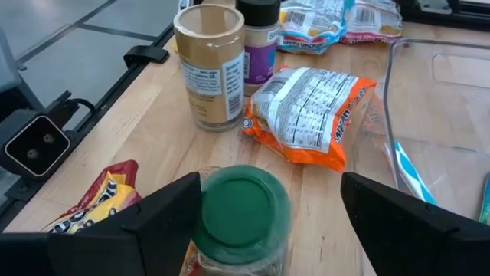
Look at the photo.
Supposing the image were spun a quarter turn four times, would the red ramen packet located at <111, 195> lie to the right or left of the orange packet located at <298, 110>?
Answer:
left
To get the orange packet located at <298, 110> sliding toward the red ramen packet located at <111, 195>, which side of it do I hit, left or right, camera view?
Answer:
right
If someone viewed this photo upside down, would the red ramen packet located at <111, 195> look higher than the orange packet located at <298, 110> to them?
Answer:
yes
